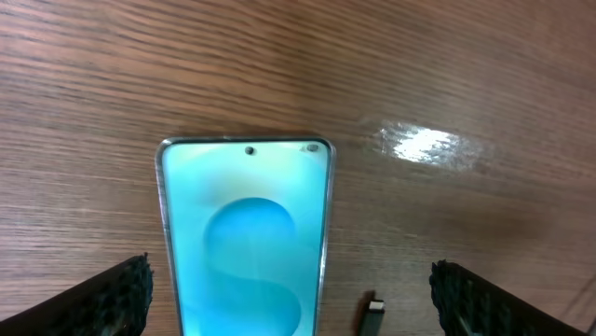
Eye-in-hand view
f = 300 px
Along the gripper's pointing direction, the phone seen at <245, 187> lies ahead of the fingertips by 3.8 cm.
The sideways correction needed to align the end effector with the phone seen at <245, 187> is 2.1 cm to the left.
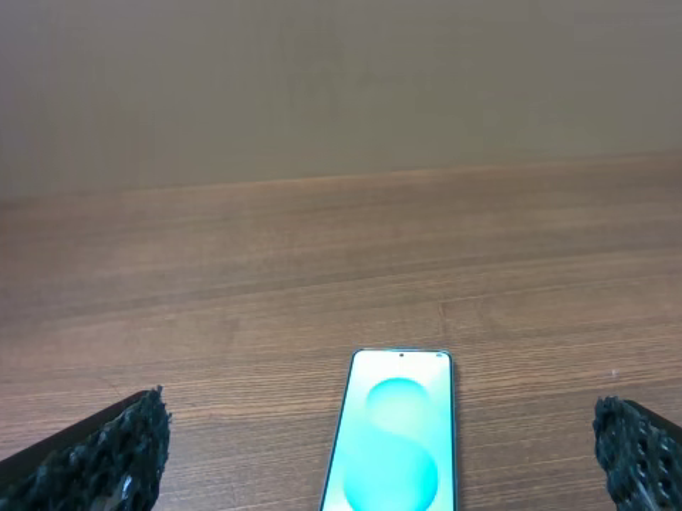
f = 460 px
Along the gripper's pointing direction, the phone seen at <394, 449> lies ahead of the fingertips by 11.7 cm.
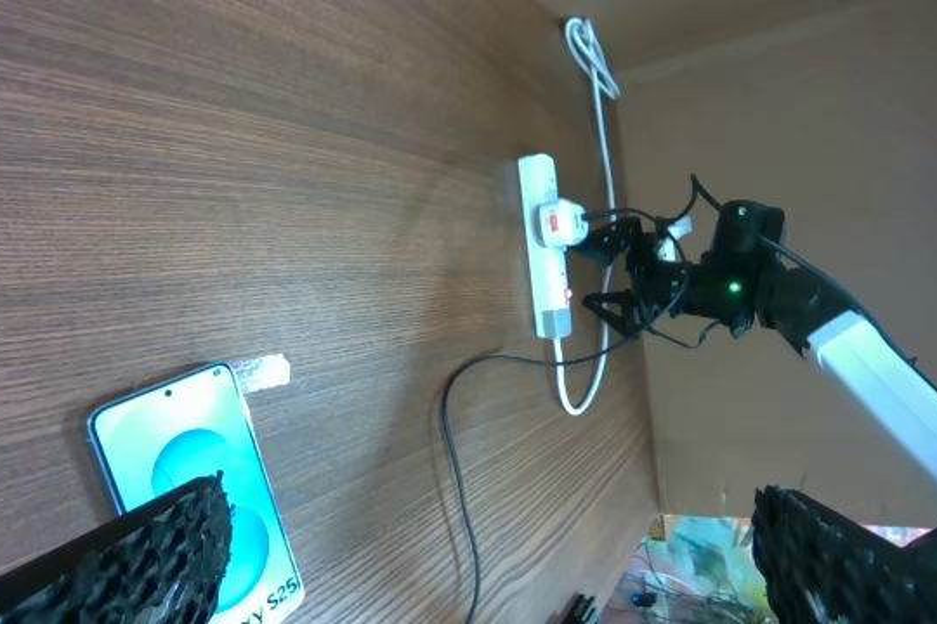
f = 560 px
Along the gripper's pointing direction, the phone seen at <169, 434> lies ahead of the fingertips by 13.7 cm.
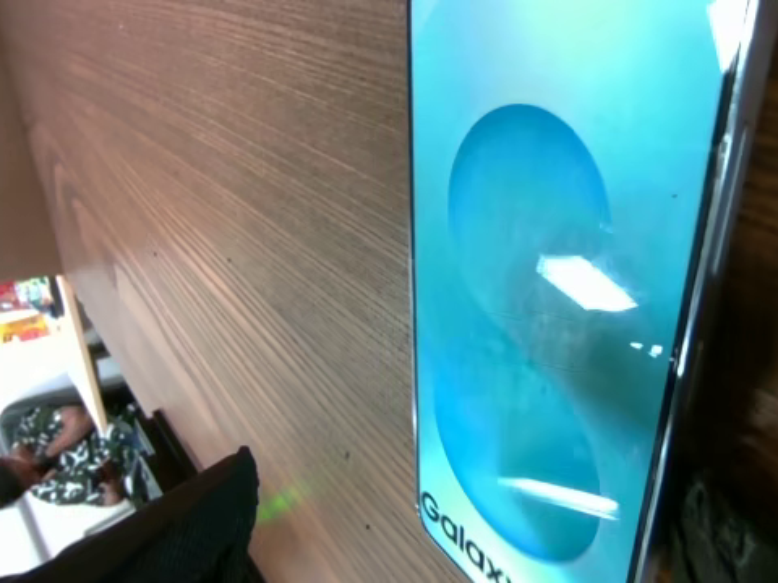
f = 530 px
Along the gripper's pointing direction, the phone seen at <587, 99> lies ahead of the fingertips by 1.0 cm.
